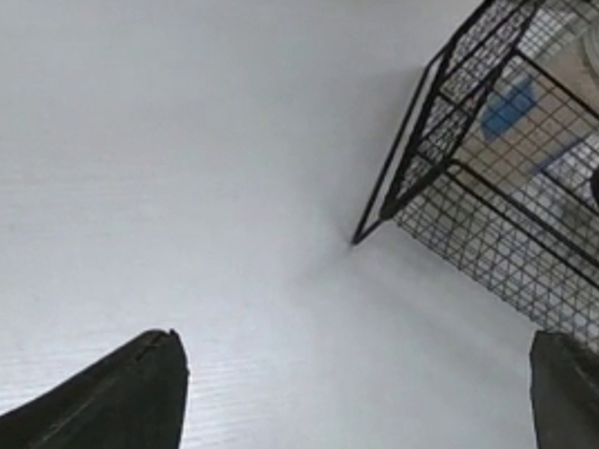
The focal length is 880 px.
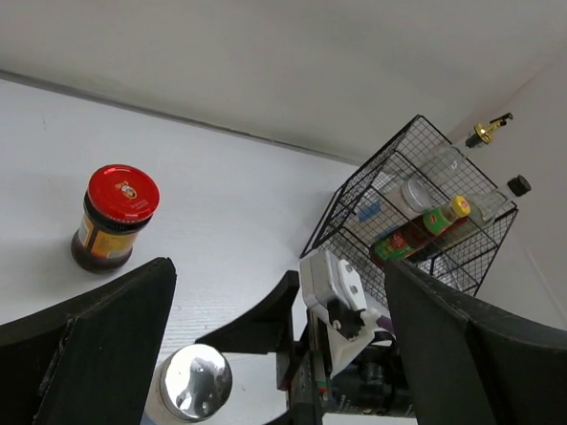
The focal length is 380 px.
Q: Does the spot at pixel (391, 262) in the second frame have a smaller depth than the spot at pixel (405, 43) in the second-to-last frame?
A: yes
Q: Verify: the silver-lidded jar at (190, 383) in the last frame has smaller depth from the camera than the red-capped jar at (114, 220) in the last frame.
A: yes
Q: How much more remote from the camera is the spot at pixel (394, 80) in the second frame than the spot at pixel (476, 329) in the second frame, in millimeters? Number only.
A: 667
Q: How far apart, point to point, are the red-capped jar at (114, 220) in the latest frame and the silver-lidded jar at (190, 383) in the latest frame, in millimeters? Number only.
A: 169
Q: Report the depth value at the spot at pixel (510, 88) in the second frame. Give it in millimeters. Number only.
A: 852
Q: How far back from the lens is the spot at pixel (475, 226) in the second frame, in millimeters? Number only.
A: 623
